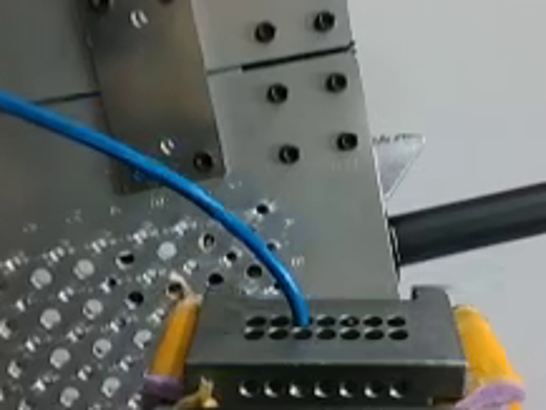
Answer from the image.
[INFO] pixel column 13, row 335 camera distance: 14.7 in
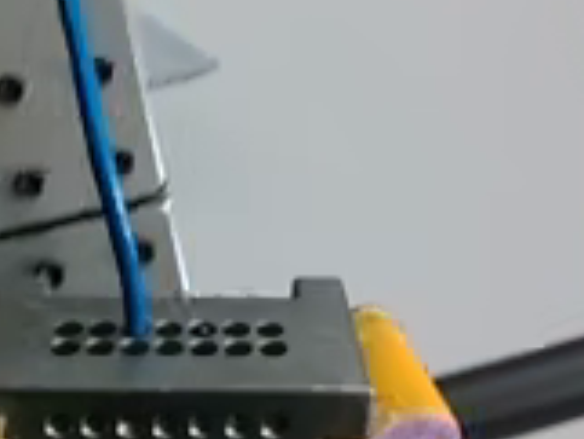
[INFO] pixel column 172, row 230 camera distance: 14.1 in
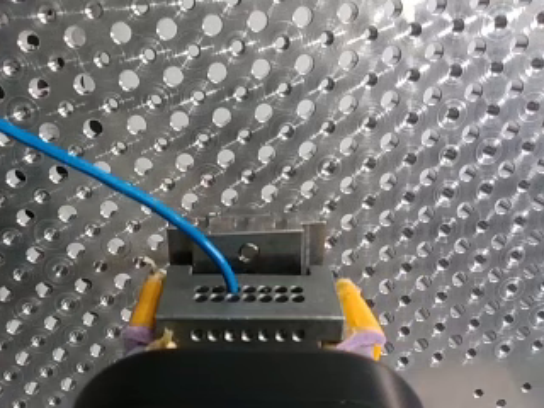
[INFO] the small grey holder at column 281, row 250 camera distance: 5.1 in
